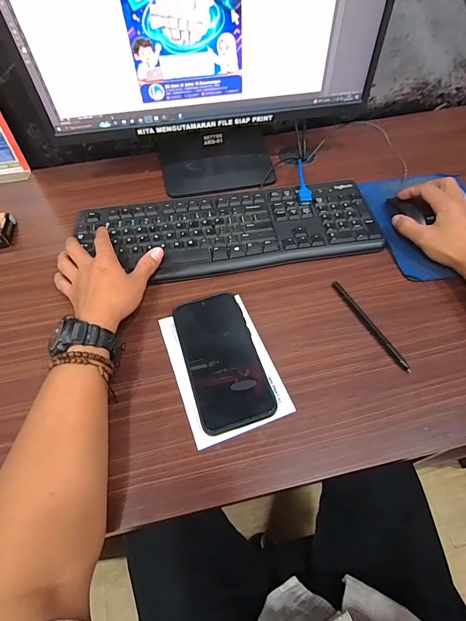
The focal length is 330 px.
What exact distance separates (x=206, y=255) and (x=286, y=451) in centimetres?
26.4

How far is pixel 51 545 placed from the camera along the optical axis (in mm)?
244

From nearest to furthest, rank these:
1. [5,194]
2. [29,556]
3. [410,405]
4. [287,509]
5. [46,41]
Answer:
[29,556], [410,405], [46,41], [5,194], [287,509]

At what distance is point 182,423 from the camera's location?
34.6cm

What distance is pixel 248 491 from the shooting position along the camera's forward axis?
0.308 m

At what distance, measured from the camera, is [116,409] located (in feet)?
1.165

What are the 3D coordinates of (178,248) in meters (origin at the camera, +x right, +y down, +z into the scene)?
(-0.075, -0.087, 0.462)

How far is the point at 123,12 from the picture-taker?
0.409m

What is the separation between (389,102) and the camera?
696 mm

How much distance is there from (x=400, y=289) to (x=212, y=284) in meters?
0.248

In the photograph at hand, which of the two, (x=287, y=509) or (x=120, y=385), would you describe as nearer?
(x=120, y=385)

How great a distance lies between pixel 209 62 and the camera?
0.466 metres

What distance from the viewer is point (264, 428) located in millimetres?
343

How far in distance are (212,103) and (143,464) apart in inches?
19.93

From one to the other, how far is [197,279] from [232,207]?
134 millimetres

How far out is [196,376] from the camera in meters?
0.362

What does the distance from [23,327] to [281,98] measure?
0.503 meters

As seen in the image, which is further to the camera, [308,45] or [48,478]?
[308,45]

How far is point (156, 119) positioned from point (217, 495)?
51.6cm

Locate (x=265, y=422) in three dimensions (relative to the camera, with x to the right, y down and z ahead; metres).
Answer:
(0.033, 0.114, 0.340)

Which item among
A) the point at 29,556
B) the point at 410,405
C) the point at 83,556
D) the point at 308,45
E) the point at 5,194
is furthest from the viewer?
the point at 5,194

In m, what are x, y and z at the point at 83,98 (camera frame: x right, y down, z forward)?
(-0.214, -0.303, 0.477)

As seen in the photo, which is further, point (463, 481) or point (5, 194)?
point (463, 481)
